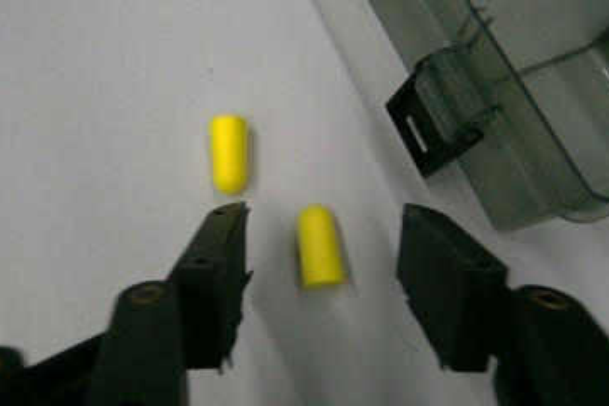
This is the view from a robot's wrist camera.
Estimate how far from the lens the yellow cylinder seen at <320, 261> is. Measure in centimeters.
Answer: 10
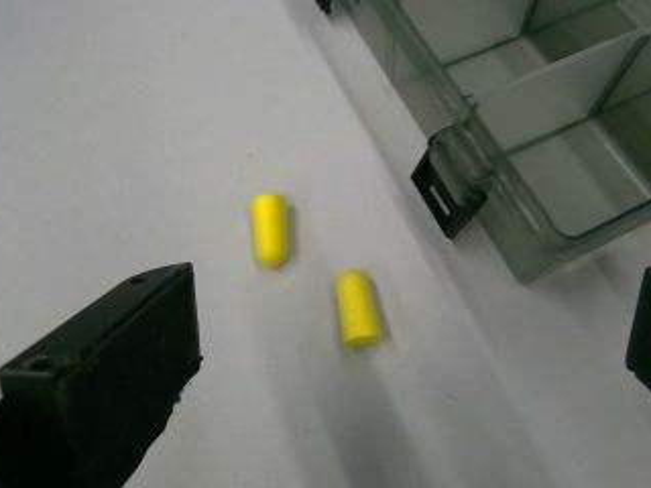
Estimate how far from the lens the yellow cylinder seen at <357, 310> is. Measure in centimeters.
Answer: 14
